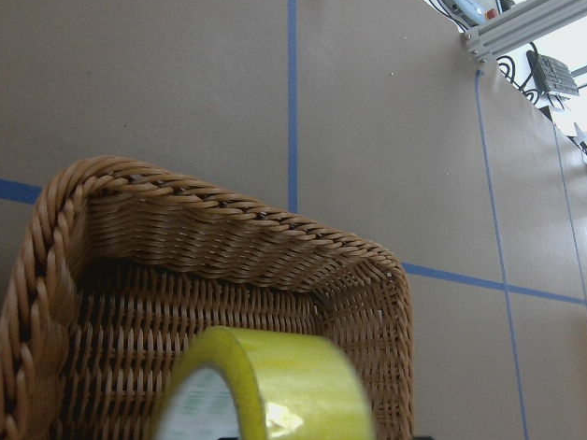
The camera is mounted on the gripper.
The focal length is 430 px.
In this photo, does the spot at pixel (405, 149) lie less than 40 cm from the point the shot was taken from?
No.

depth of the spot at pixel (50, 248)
Roughly 16.7 cm.

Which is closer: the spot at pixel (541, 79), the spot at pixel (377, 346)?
The spot at pixel (377, 346).

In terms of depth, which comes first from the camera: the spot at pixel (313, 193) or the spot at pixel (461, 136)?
The spot at pixel (313, 193).

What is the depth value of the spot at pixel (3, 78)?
Roughly 22.8 cm.

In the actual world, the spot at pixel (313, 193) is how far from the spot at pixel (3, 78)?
Roughly 23.1 cm.

